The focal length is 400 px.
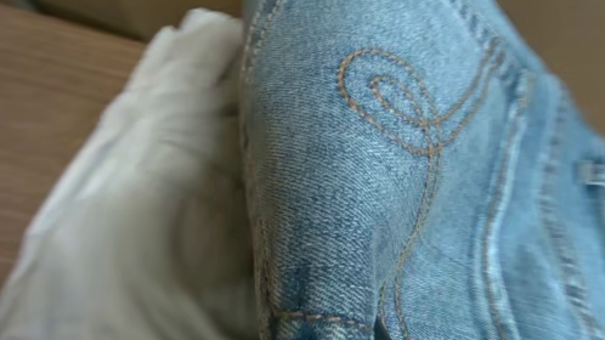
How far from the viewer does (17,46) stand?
270 millimetres

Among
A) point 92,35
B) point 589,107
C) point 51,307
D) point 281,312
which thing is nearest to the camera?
point 281,312

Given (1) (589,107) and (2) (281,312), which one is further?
(1) (589,107)

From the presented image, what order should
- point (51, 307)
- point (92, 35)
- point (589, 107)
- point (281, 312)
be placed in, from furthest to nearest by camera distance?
point (92, 35) > point (589, 107) > point (51, 307) > point (281, 312)

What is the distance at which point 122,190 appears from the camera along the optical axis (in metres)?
0.23

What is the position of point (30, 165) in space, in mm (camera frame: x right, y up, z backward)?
(-157, 2, -242)

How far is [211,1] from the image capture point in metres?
0.26

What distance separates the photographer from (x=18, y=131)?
9.78 inches

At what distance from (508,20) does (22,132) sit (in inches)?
11.36

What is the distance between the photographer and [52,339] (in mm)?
197

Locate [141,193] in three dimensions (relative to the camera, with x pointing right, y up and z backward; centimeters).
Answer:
(-9.0, -1.4, -22.8)

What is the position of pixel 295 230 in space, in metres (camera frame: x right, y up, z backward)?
(-0.001, -0.013, -0.083)

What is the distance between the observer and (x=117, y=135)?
0.24 meters

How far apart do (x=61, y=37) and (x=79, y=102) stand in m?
0.05

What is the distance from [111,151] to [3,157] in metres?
0.06

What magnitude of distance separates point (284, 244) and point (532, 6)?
197 mm

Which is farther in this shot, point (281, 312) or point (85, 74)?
point (85, 74)

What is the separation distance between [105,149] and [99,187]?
0.02 m

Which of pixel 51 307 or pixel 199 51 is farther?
pixel 199 51

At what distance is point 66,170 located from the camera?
242 millimetres

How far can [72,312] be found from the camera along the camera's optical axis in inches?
7.97

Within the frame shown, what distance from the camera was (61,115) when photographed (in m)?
0.26

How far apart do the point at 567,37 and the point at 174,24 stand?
0.25 m
